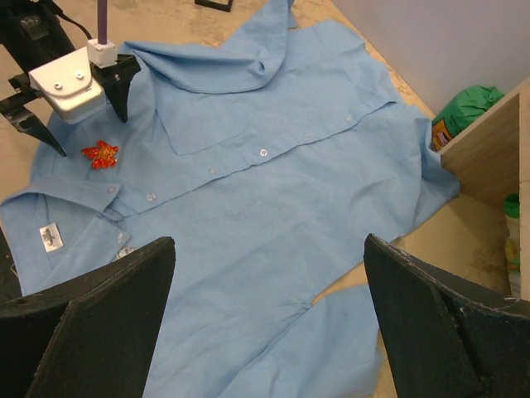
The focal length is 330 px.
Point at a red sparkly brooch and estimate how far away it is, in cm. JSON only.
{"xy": [102, 153], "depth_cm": 45.2}
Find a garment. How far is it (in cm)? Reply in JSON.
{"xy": [273, 147], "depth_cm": 51.1}
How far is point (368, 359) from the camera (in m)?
0.36
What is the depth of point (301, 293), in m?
0.43
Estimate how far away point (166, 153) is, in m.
0.47
